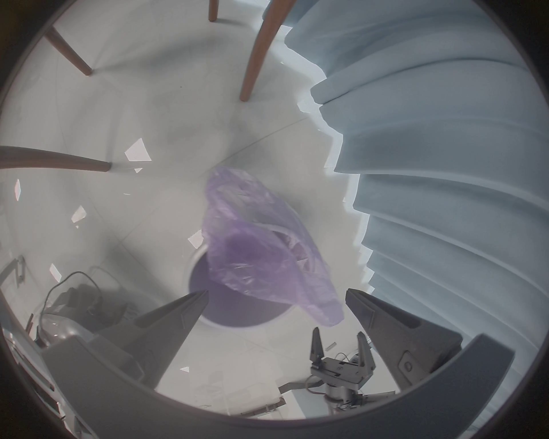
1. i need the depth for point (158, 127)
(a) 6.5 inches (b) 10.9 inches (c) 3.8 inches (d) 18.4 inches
b
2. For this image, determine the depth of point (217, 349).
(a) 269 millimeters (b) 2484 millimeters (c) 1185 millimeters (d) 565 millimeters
d
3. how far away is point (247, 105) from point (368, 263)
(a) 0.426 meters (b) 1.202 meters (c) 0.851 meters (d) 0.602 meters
c
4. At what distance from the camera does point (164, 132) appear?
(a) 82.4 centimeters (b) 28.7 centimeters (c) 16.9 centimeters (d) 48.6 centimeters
b
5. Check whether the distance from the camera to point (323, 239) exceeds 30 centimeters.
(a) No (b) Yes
b
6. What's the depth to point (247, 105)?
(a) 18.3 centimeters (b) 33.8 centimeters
b
